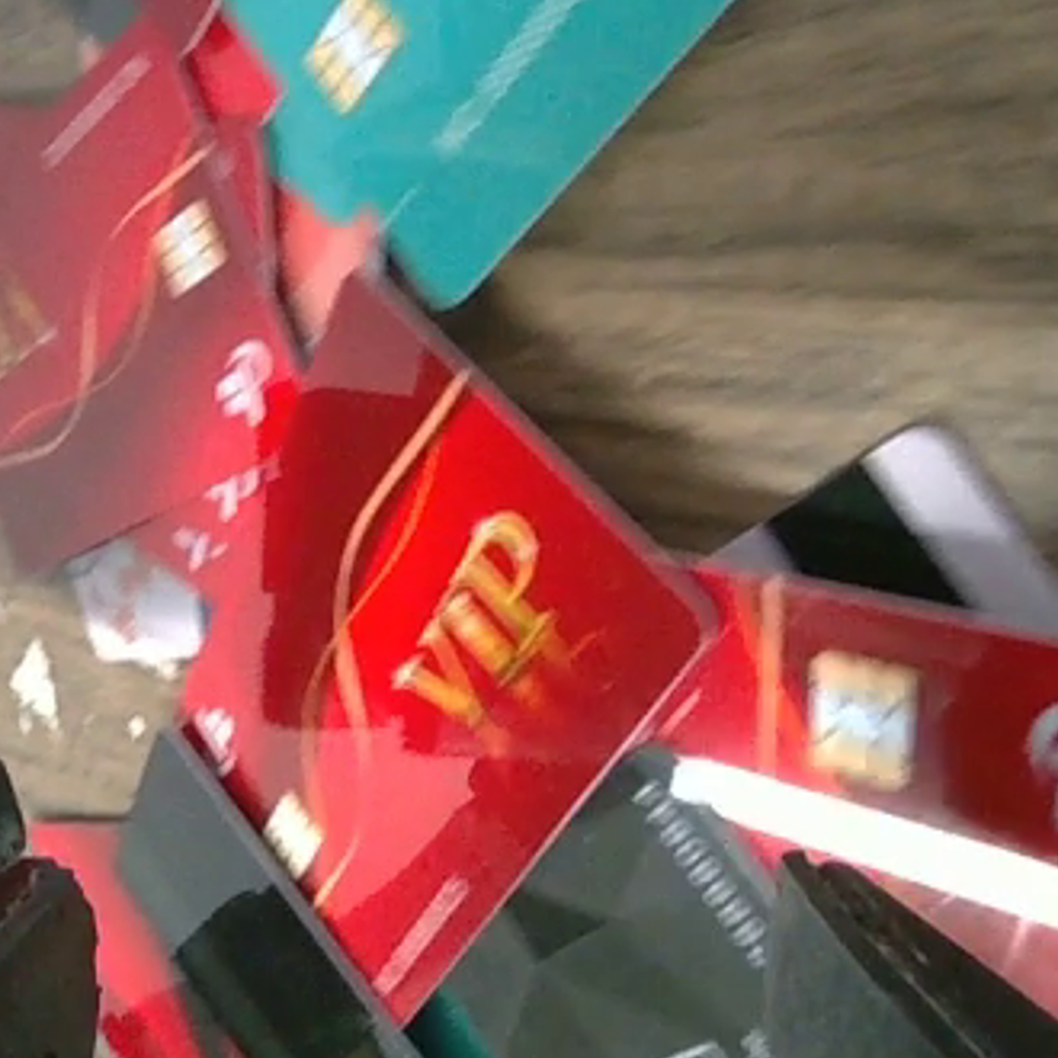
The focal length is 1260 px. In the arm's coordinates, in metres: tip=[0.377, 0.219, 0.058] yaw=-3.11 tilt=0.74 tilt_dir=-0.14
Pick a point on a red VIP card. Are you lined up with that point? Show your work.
Red VIP card: pixel (450, 636)
Going straight down, the gripper lands at: (674, 761)
Offset right in the picture ~ -0.028 m
Offset up in the picture ~ 0.004 m
Picture right, in the arm's axes = (cos(yaw), sin(yaw)) = (cos(-3.11), sin(-3.11)) = (-1.000, -0.032)
Picture up, in the arm's axes = (-sin(yaw), cos(yaw)) = (0.032, -1.000)
Move = offset right * picture right + offset up * picture up = -0.028 * (-1.000, -0.032) + 0.004 * (0.032, -1.000) = (0.028, -0.003) m
Goal = tip + move = (0.377, 0.219) + (0.028, -0.003) = (0.405, 0.216) m
Length of the move = sqrt(0.028**2 + (-0.003)**2) = 0.028 m
Lined up (within 0.02 m)? 0.028 >= 0.02, so no
